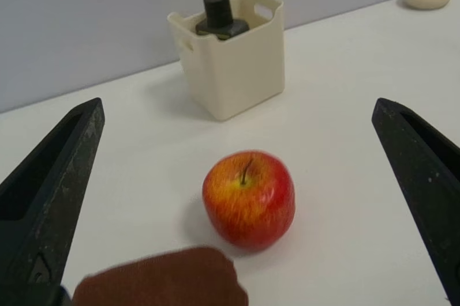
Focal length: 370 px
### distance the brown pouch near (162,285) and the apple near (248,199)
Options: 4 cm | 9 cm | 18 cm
9 cm

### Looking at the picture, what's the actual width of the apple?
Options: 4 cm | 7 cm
7 cm

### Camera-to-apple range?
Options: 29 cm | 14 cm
29 cm

